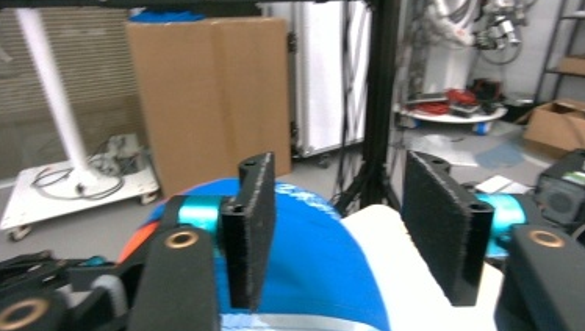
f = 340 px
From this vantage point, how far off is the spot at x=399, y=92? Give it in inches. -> around 109.3 in
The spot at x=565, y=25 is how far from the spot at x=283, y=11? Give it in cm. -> around 227.9 cm
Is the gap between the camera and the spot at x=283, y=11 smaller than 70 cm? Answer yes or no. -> no
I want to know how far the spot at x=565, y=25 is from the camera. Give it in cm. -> around 251.6 cm
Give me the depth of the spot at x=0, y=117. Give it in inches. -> around 74.3 in
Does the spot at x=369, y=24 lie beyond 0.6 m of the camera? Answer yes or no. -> yes
